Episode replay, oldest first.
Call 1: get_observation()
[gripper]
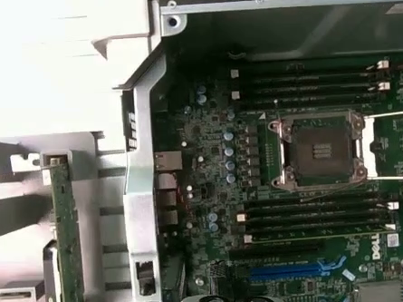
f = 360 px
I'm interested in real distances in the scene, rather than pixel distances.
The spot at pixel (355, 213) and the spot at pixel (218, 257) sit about 5.6 in from each other.
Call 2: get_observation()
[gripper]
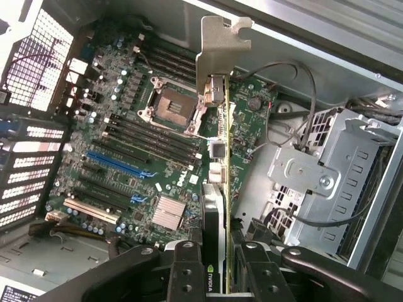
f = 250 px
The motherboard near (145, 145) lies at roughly 15.3 in from the camera.
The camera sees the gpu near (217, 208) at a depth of 5.2 in.
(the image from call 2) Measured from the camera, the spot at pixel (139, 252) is 3.9 in away.
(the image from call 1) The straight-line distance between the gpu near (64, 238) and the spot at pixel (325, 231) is 9.6 in.
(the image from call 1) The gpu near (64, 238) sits 11.7 in from the camera.
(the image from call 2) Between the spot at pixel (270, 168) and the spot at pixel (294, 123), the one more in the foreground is the spot at pixel (270, 168).
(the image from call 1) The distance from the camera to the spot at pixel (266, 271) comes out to 13.6 in.
